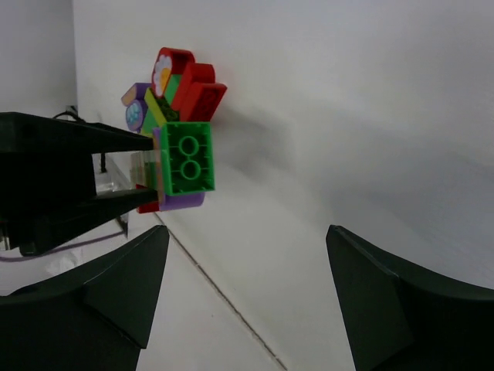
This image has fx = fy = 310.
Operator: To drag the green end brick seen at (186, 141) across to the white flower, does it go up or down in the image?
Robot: up
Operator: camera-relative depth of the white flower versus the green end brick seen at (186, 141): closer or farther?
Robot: farther
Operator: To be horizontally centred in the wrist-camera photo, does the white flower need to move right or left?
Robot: right
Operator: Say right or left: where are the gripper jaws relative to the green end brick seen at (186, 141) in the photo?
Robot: right
